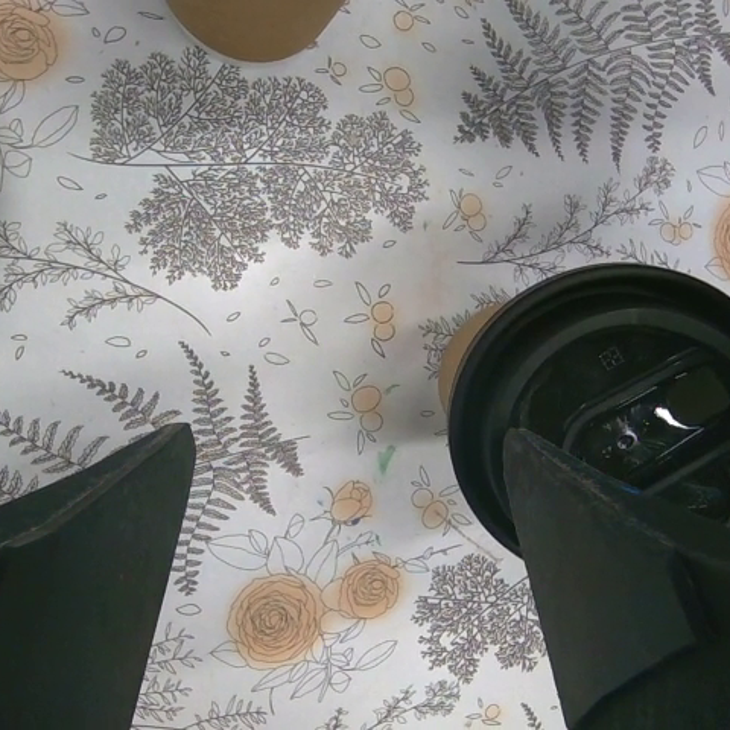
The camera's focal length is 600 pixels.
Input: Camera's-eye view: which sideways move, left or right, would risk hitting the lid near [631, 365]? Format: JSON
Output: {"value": "right"}
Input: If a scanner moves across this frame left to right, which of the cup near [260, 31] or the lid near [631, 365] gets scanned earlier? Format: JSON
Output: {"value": "the cup"}
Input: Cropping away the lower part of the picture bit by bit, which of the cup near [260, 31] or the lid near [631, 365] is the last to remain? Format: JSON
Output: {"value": "the cup"}
